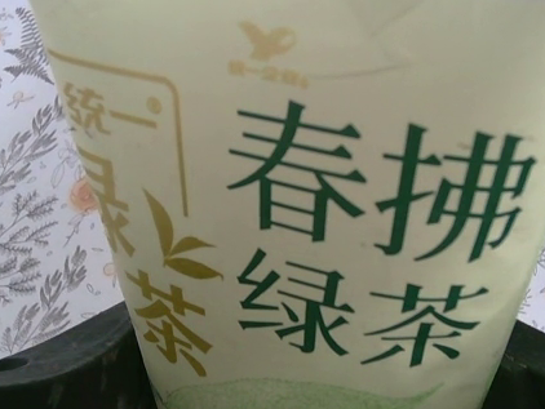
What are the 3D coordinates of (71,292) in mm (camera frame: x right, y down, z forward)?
(-144, 63, 371)

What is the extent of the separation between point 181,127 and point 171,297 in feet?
0.08

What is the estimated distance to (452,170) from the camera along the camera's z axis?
5.0 centimetres

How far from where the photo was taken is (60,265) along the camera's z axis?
1.245 feet

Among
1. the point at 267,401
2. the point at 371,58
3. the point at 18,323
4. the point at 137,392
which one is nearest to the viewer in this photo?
the point at 371,58

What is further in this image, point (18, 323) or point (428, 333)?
point (18, 323)

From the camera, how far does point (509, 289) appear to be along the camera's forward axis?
0.210 feet

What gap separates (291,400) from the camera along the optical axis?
0.219 ft

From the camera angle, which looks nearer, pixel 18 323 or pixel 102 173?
pixel 102 173

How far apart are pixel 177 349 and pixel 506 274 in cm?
4.5

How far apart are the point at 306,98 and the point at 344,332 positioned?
0.095 ft

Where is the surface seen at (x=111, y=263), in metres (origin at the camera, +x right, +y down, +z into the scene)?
(-0.117, 0.043, 0.375)

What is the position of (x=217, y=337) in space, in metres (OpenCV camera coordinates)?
(-0.007, 0.017, 0.065)

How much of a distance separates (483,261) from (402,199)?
0.62 inches

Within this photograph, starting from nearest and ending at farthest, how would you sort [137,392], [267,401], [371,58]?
[371,58] → [267,401] → [137,392]

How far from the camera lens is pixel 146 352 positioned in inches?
3.10

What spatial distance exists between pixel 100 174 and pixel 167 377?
1.31 inches

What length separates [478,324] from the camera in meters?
0.06

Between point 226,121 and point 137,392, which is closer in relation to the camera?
point 226,121

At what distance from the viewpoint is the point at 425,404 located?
0.224ft

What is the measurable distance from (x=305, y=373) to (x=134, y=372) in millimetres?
42

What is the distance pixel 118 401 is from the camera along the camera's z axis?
0.09m

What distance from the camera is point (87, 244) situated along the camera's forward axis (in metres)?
0.38
